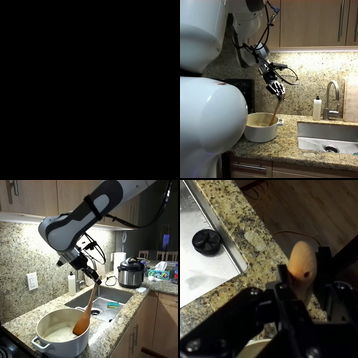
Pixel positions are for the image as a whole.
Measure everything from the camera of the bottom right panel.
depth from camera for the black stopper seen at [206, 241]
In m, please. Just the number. 0.615
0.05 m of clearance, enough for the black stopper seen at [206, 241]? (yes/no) no
